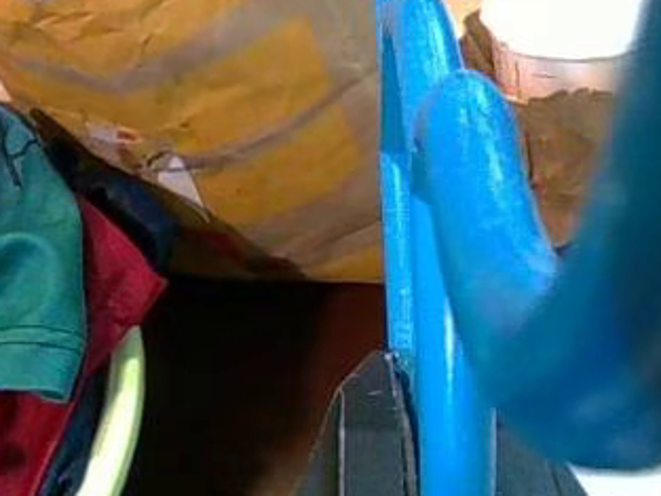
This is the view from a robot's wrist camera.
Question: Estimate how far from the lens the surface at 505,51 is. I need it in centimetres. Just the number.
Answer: 35.9

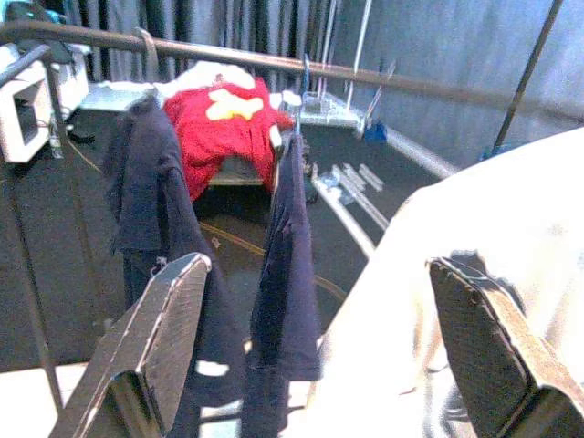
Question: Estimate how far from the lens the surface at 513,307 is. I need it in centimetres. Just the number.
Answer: 7.9

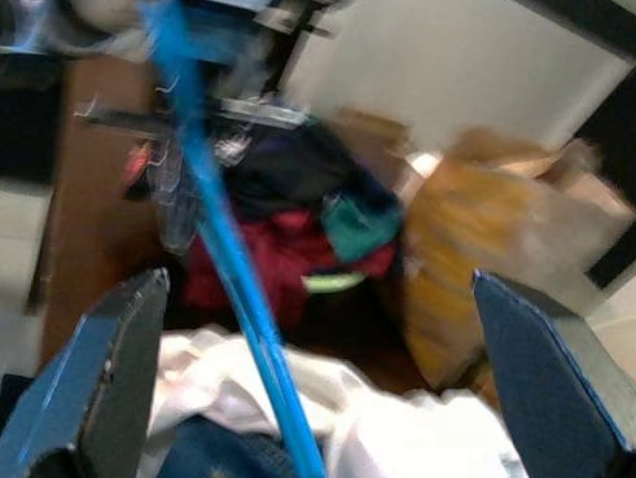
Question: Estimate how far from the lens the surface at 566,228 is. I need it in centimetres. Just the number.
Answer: 53.7

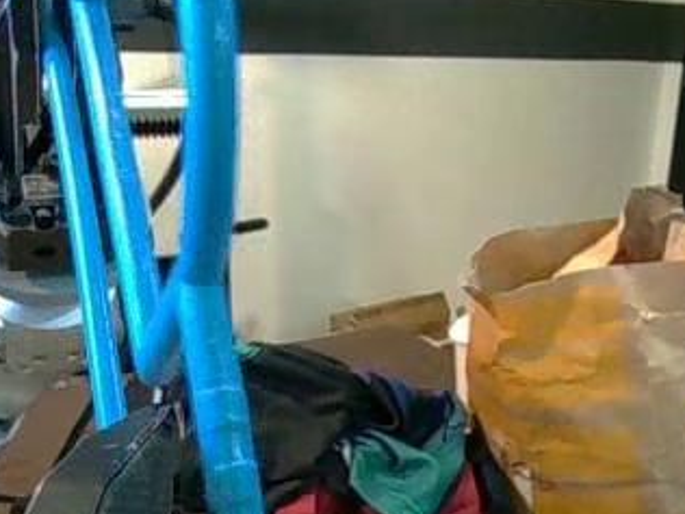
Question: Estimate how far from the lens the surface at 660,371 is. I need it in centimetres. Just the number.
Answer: 53.7

